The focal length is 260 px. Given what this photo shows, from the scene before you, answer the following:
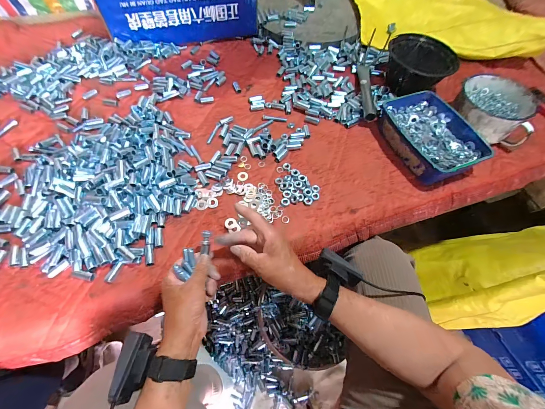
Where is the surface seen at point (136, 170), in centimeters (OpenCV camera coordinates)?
(-25.6, -6.5, 48.3)

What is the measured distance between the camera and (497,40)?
0.697 meters

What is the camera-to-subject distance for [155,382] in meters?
0.302

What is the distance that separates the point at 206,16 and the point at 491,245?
989 millimetres

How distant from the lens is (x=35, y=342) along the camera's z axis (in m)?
0.391

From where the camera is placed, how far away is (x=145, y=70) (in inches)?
26.28

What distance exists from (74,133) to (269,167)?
1.433 ft

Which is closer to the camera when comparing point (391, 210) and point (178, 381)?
point (178, 381)

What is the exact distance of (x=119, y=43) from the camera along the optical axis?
2.176ft

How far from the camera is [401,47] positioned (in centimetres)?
64.3

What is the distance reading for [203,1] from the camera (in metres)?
0.649

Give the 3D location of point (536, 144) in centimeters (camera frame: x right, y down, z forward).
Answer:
(58.5, -13.3, 56.5)

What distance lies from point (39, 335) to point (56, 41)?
0.773m

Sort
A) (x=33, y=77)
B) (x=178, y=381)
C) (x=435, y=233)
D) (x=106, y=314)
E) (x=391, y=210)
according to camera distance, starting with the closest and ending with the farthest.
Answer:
(x=178, y=381) < (x=106, y=314) < (x=391, y=210) < (x=33, y=77) < (x=435, y=233)

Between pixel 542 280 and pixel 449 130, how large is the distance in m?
0.379

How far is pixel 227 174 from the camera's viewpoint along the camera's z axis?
0.524 metres

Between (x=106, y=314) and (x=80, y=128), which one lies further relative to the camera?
(x=80, y=128)

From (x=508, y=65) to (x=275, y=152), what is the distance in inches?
29.90

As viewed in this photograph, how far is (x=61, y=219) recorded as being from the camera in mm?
439

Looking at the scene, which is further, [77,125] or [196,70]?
[196,70]

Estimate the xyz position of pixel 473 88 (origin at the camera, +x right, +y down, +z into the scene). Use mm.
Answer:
(467, -268, 590)

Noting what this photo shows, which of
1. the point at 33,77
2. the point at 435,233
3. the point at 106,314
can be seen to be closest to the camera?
the point at 106,314

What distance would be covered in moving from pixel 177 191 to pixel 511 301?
0.800 m
